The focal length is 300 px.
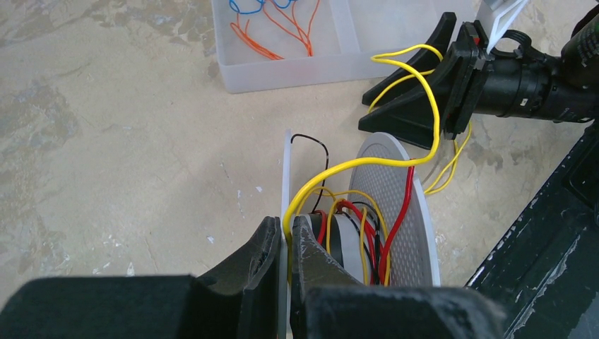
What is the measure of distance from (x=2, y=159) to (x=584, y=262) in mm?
632

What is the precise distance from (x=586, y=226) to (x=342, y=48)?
0.36 m

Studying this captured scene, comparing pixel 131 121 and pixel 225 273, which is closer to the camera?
pixel 225 273

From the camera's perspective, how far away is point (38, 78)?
325 mm

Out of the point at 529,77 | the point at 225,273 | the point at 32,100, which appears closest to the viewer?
the point at 225,273

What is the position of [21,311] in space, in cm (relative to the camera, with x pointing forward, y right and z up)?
(3.1, -2.9, -1.4)

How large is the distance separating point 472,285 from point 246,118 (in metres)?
0.31

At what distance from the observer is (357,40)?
378 mm

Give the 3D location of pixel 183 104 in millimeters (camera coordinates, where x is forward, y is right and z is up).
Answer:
(337, -135, 76)

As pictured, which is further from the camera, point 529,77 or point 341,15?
point 341,15

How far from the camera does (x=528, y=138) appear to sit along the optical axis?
0.38m

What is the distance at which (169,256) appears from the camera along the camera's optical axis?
0.986ft

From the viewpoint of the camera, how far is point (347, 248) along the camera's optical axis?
17.6 centimetres

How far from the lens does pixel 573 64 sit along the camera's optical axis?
0.23 m

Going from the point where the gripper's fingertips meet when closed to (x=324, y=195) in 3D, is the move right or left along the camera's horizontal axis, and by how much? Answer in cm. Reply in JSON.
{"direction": "right", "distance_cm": 3.0}

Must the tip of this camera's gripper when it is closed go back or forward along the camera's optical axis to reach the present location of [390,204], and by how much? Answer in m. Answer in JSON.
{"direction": "forward", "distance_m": 0.018}

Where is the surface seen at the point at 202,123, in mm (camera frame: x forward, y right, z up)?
(334, -112, 54)

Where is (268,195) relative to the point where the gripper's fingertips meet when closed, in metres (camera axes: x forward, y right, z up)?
(0.177, -0.030, 0.001)

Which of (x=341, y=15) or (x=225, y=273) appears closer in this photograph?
(x=225, y=273)

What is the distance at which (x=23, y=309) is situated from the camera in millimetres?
31

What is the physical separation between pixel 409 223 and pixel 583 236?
343mm

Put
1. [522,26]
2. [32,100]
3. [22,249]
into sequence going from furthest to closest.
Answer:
1. [522,26]
2. [32,100]
3. [22,249]

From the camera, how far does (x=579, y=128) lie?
15.33 inches

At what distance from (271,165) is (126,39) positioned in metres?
0.22

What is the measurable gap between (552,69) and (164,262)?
394 mm

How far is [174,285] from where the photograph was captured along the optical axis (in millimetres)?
33

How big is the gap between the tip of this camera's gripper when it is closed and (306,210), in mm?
175
